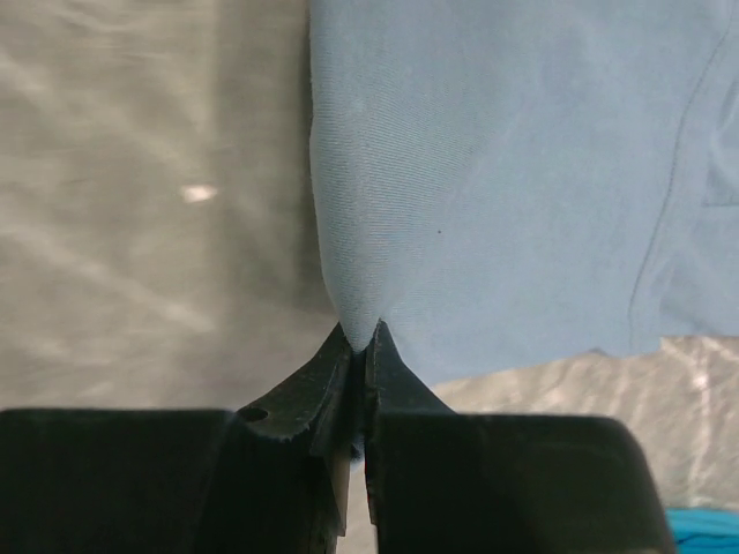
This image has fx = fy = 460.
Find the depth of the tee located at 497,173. Approx. 8.2 inches.
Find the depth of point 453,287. Approx. 8.4 inches.
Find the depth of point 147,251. Approx. 6.7 inches.
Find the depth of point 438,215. Approx. 7.7 inches.
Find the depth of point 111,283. Approx. 6.7 inches.
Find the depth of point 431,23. Approx. 6.9 inches.
